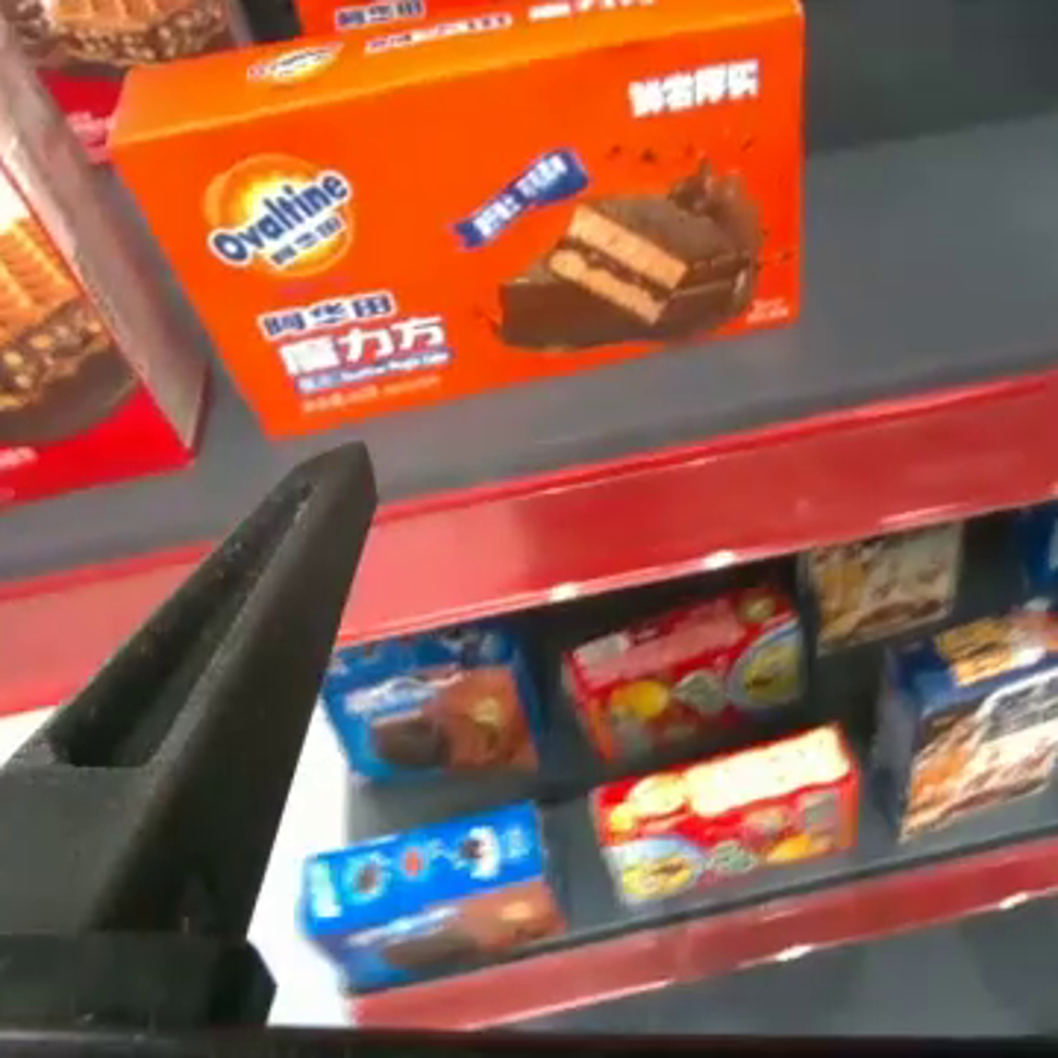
How long does the dark blue cracker box at x=424, y=897 measure from end to end?
Options: 7 centimeters | 13 centimeters
13 centimeters
What's the 3D distance the dark blue cracker box at x=424, y=897 to the orange box at x=471, y=204?
Options: 37 centimeters | 54 centimeters
37 centimeters
How much distance separates the camera from the dark blue cracker box at x=424, y=897?
Options: 24 centimeters | 12 centimeters | 49 centimeters
49 centimeters
